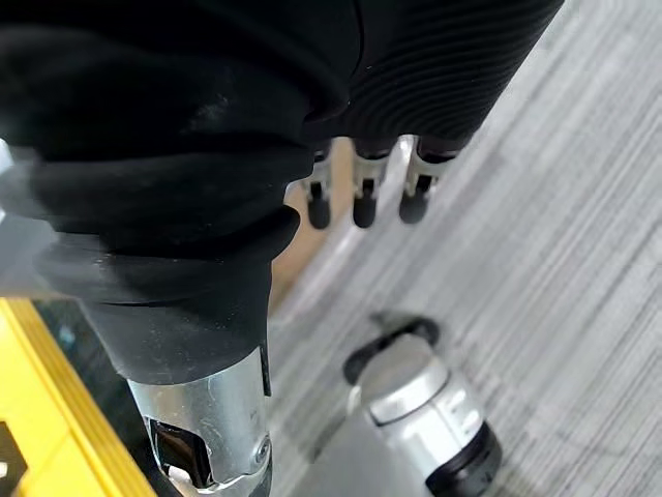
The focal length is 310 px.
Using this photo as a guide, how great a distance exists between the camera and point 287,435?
59.3cm

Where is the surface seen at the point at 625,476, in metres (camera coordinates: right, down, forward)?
(0.467, 0.332, 0.461)

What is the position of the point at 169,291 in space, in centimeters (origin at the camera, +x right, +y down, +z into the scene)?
(-3.0, 0.6, 6.1)

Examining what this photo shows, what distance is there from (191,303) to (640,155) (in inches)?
29.04

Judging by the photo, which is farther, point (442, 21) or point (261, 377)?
point (261, 377)

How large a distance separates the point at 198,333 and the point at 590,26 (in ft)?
2.725

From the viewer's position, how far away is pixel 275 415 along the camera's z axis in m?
0.606

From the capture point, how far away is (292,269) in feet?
2.088

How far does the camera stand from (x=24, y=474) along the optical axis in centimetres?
48.0

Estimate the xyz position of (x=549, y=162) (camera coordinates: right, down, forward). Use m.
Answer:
(0.398, -0.173, 0.543)

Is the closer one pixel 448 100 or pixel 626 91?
pixel 448 100

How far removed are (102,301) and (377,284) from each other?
1.804 ft

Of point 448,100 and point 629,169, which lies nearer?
point 448,100

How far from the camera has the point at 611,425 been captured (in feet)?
1.563

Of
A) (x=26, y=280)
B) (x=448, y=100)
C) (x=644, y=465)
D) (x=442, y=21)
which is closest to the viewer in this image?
(x=442, y=21)

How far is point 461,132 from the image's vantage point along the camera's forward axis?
0.106 meters

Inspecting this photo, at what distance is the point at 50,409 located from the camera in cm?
51.1

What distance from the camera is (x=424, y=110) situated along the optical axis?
91 mm

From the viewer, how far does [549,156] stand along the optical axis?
544mm

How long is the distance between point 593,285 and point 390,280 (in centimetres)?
32.6

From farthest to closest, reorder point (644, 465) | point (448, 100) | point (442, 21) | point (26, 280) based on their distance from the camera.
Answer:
point (644, 465)
point (26, 280)
point (448, 100)
point (442, 21)

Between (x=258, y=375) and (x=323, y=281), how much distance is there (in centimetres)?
52.9

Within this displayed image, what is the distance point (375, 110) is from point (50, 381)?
725 millimetres
